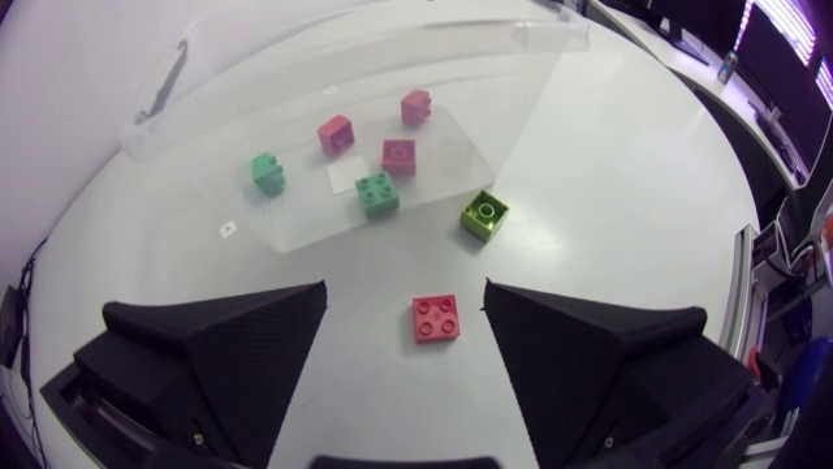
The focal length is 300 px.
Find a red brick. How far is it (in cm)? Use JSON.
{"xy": [437, 319], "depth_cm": 20.1}
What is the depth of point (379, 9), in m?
0.247
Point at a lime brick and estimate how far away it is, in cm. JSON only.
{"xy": [484, 214], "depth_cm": 25.5}
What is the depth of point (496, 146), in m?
0.239
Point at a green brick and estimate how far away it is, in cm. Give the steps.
Location: (378, 192)
Edges: (361, 201), (394, 188)
Size in pixels = √((394 − 361)² + (201 − 188)²) = 35 px
True size ≈ 2.8 cm
Depth = focal length × true size ÷ size in pixels = 300 × 2.8 ÷ 35 = 24.0 cm
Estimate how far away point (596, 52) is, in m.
0.480
